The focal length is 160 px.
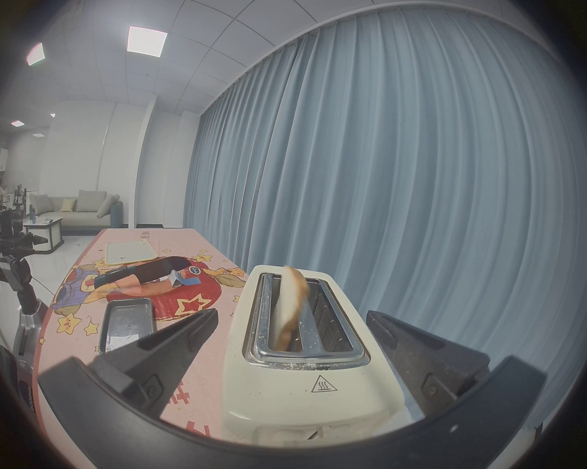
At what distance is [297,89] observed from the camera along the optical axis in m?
0.963

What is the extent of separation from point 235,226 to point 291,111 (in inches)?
44.22

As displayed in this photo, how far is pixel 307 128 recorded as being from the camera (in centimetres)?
94.7

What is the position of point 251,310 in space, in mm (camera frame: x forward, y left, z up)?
(136, 40, -71)

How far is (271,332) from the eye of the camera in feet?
0.392

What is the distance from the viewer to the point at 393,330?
0.214 feet

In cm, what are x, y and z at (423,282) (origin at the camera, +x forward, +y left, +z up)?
(58.0, -58.9, -22.0)

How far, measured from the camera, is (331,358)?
91 mm

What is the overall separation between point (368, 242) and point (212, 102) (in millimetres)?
3686

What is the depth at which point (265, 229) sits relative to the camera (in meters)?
1.221

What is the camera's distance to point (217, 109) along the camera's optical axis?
7.040 ft

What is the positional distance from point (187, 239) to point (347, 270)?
0.856 meters

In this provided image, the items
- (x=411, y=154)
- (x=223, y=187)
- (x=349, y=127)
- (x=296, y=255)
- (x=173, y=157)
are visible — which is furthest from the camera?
(x=173, y=157)

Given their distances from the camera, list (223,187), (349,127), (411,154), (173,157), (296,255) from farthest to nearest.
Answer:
(173,157), (223,187), (296,255), (349,127), (411,154)

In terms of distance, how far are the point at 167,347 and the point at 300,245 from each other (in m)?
0.929

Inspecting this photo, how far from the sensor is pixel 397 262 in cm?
65.9

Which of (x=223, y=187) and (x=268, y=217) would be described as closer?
(x=268, y=217)

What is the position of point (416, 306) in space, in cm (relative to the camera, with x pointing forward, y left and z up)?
(59.0, -57.6, -34.0)

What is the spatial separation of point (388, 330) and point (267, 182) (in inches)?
46.90

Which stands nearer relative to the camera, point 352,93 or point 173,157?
point 352,93

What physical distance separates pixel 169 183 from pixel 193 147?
97.0cm

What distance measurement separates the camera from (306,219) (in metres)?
0.935
